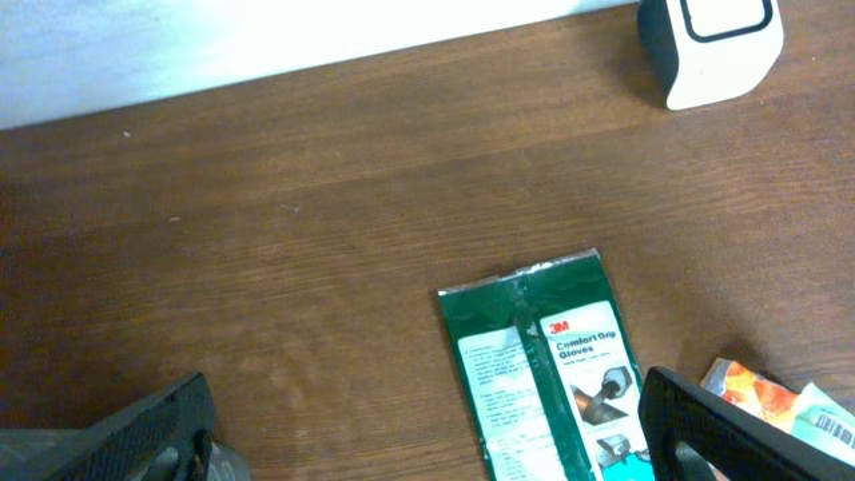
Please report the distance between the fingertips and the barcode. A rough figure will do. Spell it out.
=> thirty-six centimetres
